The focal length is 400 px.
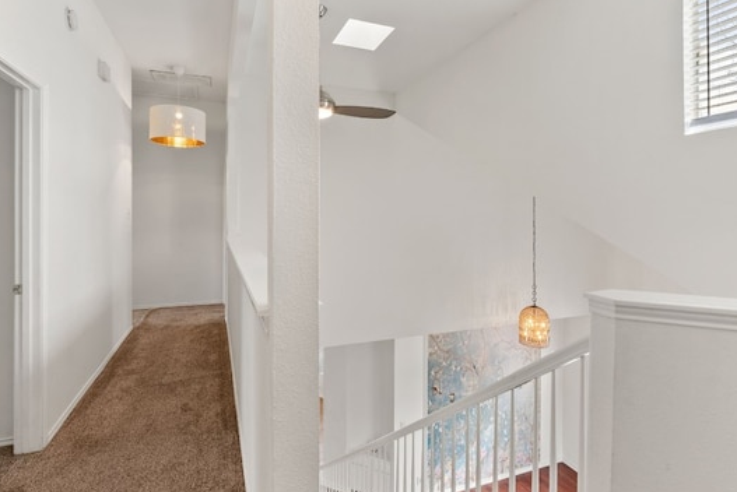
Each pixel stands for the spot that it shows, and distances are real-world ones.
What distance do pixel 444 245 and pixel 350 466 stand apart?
2.84 m

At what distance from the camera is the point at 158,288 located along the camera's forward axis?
5.47 meters

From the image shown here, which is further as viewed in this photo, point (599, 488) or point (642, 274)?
point (642, 274)

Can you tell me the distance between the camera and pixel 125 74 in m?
3.95

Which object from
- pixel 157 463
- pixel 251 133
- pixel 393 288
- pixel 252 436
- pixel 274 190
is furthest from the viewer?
pixel 393 288

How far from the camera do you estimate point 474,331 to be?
6.37 metres

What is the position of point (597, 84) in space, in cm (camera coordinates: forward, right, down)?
(254, 142, -100)

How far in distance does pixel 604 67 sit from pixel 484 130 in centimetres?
108

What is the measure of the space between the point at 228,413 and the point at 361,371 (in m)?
3.61

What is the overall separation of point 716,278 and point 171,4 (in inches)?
158

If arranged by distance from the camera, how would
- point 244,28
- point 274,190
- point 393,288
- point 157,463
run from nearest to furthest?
point 274,190
point 157,463
point 244,28
point 393,288

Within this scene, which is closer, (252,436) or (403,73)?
(252,436)

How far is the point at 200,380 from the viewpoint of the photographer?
9.89ft

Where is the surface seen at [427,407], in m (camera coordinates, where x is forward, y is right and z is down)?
(5.98, 0.85, 2.35)

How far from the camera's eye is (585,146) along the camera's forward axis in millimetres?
2678

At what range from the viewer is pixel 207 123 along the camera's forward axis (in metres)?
5.53

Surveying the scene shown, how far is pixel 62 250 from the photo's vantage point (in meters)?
2.38

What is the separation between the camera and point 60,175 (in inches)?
92.2

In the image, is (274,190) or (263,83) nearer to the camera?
(274,190)

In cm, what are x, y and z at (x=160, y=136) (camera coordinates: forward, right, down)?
(349, -185, -98)

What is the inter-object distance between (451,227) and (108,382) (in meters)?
4.14

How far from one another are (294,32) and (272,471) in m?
1.11

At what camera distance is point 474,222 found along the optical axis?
5628mm
